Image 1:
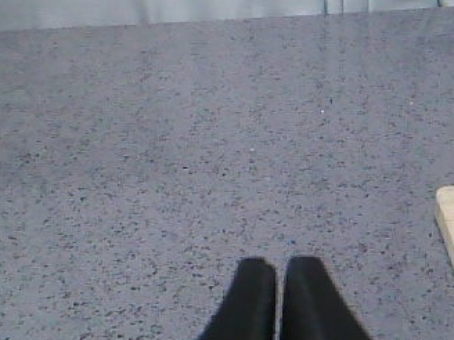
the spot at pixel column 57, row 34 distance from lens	28 in
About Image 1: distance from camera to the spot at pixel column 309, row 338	3 in
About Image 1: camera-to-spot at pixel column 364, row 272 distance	15 in
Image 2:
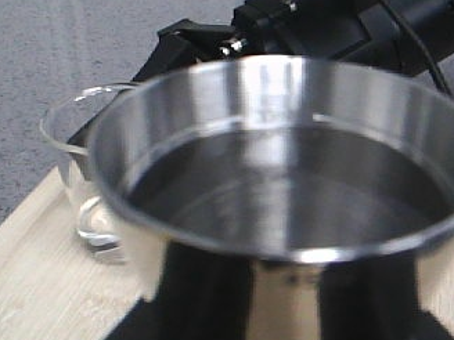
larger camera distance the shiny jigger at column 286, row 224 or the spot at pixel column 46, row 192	The spot at pixel column 46, row 192
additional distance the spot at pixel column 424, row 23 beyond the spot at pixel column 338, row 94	8 in
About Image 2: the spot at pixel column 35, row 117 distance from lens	17 in
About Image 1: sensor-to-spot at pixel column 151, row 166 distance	20 in
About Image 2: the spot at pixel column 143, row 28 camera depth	21 in
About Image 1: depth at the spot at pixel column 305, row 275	4 in
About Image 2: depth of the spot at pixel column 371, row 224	4 in
